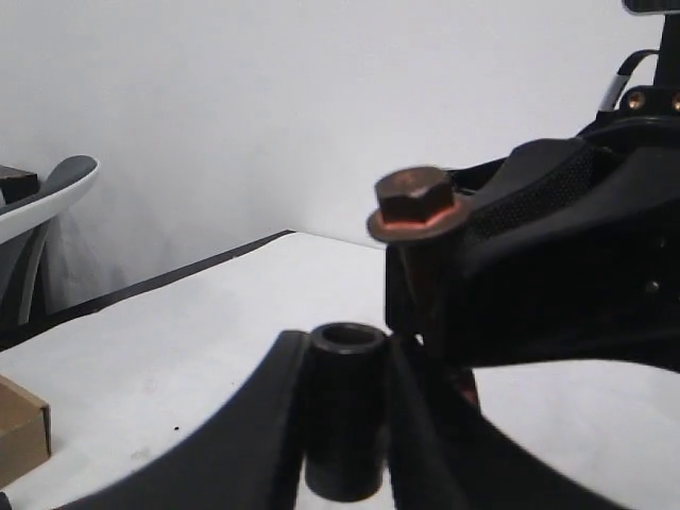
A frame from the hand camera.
**I need to know which is nearer the camera, the smooth black tube-shaped sleeve at (345,420) or the point at (113,269).**
the smooth black tube-shaped sleeve at (345,420)

**i need the depth for the point at (210,156)**
97.3 centimeters

**Find out if the point at (113,180) is farther than 63 centimeters from the camera**
yes

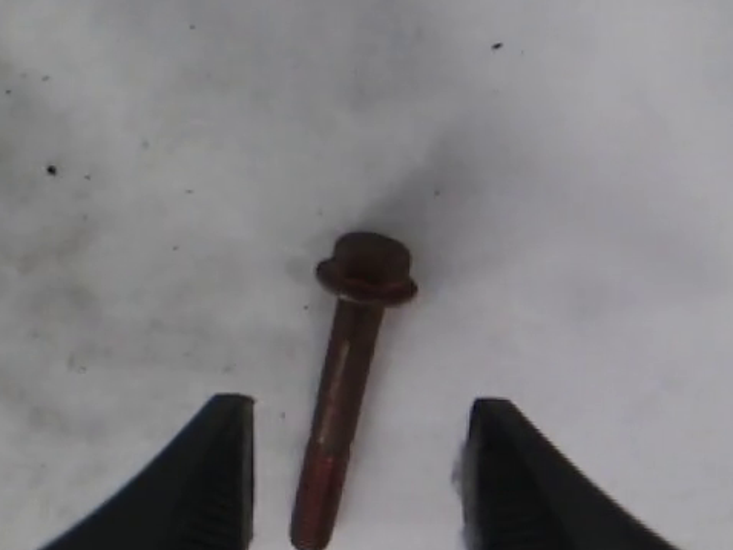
**I need to know which is nearer the camera, the point at (698,236) or the point at (8,464).**
the point at (698,236)

**i need the depth for the point at (390,225)**
15.7 centimeters

**Find out if the bolt at (354,374) is farther than 9 centimeters from the camera**
yes

